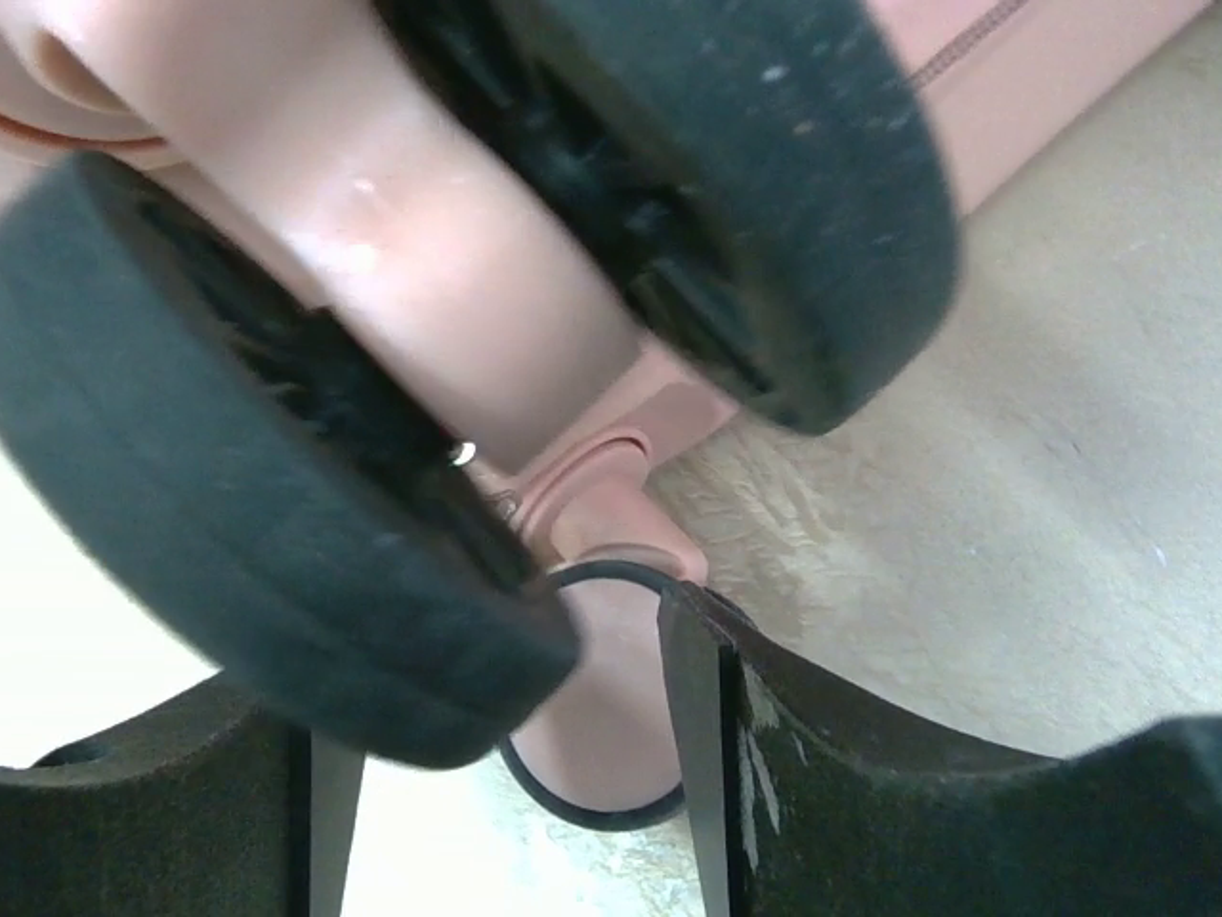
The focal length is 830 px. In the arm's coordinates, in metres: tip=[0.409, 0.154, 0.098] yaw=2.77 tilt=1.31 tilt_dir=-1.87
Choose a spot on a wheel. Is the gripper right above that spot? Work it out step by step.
Wheel: at (237, 463)
Where the gripper would land: (594, 695)
Error right in the picture ≈ 0.014 m (measured in the arm's xy plane; from this camera angle, the point appears left of the landing spot)
Error up in the picture ≈ -0.025 m (measured in the arm's xy plane; from this camera angle, the point appears above the landing spot)
Picture right, in the arm's axes = (cos(yaw), sin(yaw)) = (cos(2.77), sin(2.77)) = (-0.932, 0.363)
Picture up, in the arm's axes = (-sin(yaw), cos(yaw)) = (-0.363, -0.932)
Move = error right × picture right + error up × picture up = 0.014 × (-0.932, 0.363) + (-0.025) × (-0.363, -0.932) = (-0.004, 0.028) m
Goal = tip + move = (0.409, 0.154) + (-0.004, 0.028) = (0.405, 0.182) m
Distance to move = √((-0.004)² + 0.028²) = 0.028 m
Lined up (within 0.02 m)? 0.028 ≥ 0.02, so no
